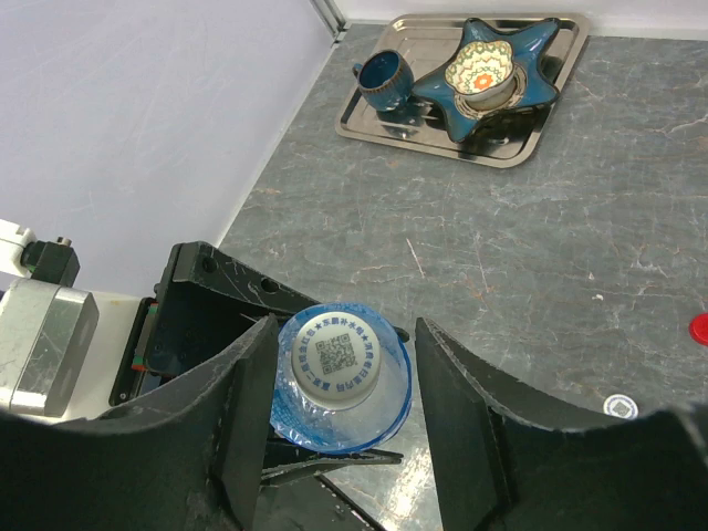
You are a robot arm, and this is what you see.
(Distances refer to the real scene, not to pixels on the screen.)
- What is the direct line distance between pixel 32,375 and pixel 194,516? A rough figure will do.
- 100 millimetres.
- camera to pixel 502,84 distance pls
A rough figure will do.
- 592 millimetres.
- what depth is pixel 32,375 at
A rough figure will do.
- 135 millimetres.
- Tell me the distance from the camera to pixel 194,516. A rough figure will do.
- 69 millimetres.
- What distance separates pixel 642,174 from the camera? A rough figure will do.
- 505 millimetres.
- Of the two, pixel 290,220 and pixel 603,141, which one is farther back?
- Pixel 290,220.
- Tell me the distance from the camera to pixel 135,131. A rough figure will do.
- 692 millimetres.
